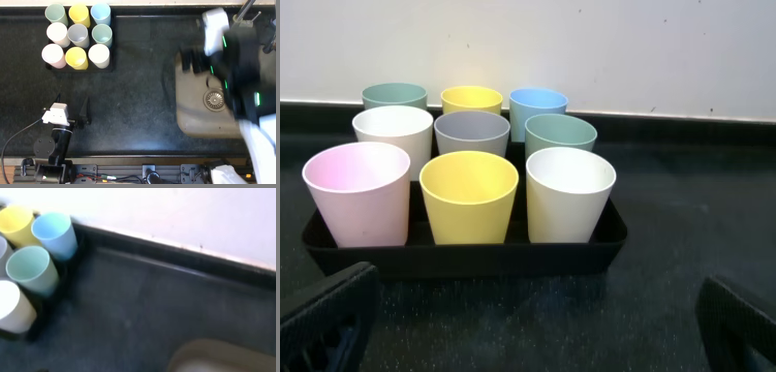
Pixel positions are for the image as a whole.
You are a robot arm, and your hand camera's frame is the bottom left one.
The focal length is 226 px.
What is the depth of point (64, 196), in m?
0.461
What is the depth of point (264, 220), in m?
0.381
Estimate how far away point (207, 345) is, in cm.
41.4
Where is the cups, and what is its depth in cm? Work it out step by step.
Location: (31, 266)
Edge pixels: (24, 286), (45, 250)
Apparent size = sqrt((45 - 24)^2 + (286 - 250)^2) = 42 px
True size ≈ 7.8 cm
Depth = focal length * true size / apparent size = 226 * 7.8 / 42 = 42.0 cm
